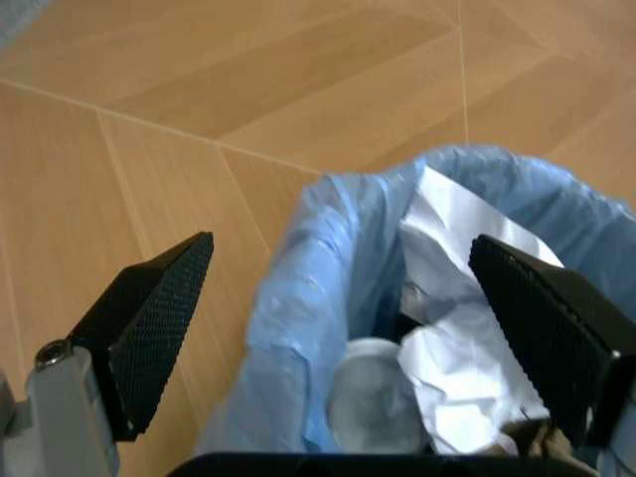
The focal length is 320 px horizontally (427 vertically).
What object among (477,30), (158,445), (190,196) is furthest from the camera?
(477,30)

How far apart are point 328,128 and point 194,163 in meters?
0.169

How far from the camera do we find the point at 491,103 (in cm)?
43.3

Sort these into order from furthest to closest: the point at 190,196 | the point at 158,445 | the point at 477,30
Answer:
1. the point at 477,30
2. the point at 190,196
3. the point at 158,445

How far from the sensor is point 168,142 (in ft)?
1.292

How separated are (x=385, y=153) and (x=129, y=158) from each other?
12.30 inches

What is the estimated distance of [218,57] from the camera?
43.3 cm

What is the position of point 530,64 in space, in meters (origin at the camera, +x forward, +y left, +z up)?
(0.455, -0.306, 0.188)

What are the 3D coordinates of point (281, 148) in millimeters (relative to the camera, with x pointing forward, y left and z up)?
(400, 42, 85)

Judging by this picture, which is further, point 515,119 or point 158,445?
point 515,119

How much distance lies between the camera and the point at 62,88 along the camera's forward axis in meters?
0.413

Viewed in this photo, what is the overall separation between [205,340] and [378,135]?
0.275 meters

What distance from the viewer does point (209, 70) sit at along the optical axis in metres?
0.427

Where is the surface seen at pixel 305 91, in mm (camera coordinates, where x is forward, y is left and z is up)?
(424, 13, 147)

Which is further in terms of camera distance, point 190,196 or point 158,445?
point 190,196

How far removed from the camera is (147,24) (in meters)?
0.445

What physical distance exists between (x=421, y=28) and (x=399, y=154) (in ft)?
0.549

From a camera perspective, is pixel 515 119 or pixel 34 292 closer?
pixel 34 292

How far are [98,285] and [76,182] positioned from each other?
0.107 metres

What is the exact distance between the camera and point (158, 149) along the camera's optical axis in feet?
1.283

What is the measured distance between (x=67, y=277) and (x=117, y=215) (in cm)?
7.1

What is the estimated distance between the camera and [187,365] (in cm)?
32.8

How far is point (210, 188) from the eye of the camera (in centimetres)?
38.1
